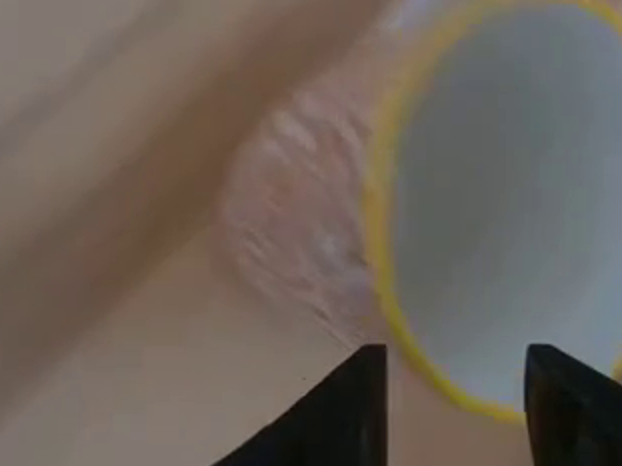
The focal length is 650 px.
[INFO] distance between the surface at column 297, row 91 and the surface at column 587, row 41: 11 centimetres
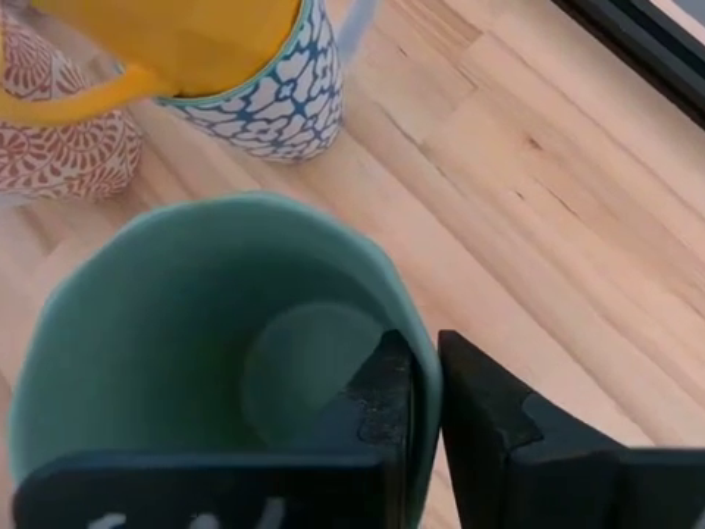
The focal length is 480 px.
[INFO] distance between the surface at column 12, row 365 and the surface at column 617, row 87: 39 centimetres
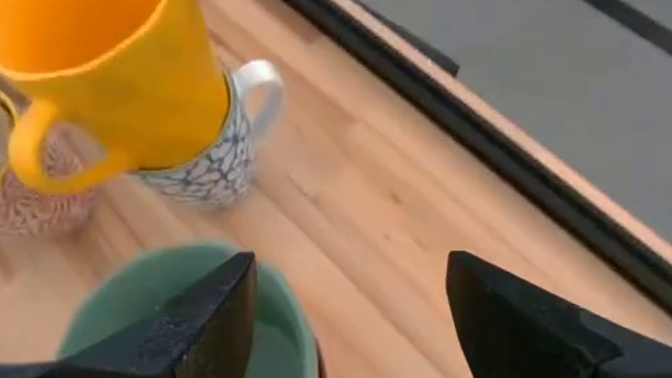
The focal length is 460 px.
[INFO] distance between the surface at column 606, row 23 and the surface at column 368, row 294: 145 centimetres
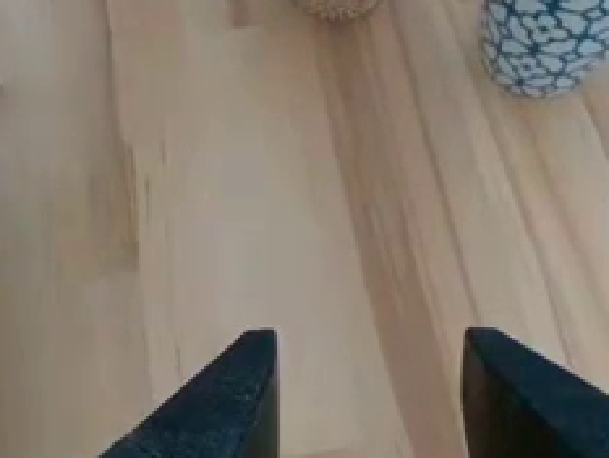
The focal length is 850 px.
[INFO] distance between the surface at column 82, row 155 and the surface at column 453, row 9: 23 centimetres
